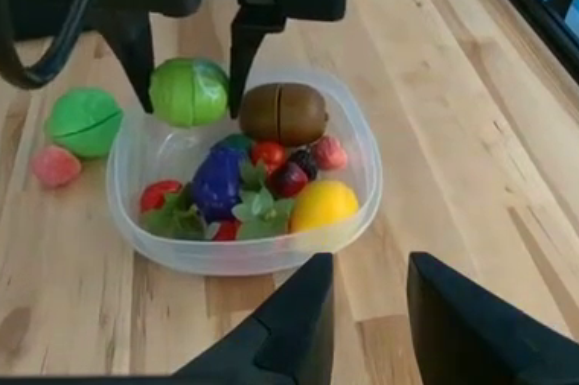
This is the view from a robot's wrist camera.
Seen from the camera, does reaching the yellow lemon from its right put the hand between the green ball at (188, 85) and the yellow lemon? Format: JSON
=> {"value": "no"}
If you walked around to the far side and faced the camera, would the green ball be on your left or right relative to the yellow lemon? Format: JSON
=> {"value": "right"}
